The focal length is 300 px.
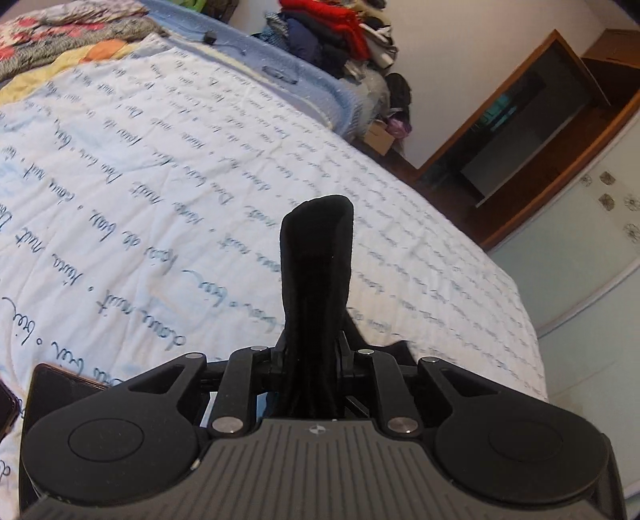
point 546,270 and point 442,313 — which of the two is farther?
point 546,270

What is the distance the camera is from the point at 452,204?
2.87m

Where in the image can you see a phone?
[52,384]

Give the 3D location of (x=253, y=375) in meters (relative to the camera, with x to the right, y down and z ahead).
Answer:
(-0.020, 0.034, 0.090)

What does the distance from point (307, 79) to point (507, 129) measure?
3527mm

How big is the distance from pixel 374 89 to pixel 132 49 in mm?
1690

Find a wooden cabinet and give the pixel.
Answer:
(615, 65)

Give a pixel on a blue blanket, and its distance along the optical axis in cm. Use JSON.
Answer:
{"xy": [313, 87], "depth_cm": 94.3}

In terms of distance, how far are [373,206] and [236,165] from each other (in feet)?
0.91

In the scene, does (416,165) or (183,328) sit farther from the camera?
(416,165)

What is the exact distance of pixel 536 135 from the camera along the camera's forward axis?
2764 mm

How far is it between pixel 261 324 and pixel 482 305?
21.04 inches

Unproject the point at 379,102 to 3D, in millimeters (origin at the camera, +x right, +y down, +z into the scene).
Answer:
(437, -1161, 1825)

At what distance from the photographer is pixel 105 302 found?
21.5 centimetres

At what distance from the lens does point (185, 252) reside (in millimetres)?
290

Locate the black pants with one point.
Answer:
[315, 263]

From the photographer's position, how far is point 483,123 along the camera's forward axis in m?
3.27

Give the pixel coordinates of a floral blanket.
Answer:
(60, 36)

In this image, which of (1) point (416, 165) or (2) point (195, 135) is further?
(1) point (416, 165)

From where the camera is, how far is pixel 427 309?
18.56 inches

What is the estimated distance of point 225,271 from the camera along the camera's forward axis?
307 millimetres

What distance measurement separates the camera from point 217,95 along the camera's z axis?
513mm
